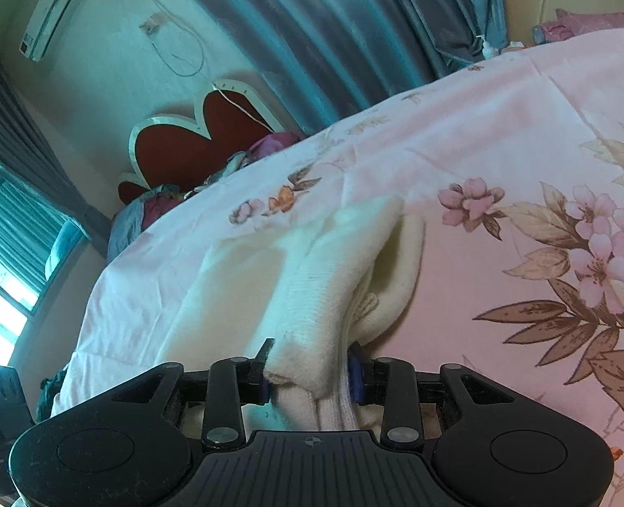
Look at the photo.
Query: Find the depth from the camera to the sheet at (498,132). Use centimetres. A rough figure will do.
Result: About 21 cm from the camera.
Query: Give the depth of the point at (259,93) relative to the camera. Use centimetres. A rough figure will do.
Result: The depth is 141 cm.
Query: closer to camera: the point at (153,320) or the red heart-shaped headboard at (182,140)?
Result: The point at (153,320) is the nearer one.
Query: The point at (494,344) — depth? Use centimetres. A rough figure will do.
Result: 13 cm, roughly.
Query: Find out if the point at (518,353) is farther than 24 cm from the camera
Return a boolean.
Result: False
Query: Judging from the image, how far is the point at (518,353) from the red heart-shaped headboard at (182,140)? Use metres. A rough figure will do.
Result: Around 1.89 m, point to point.
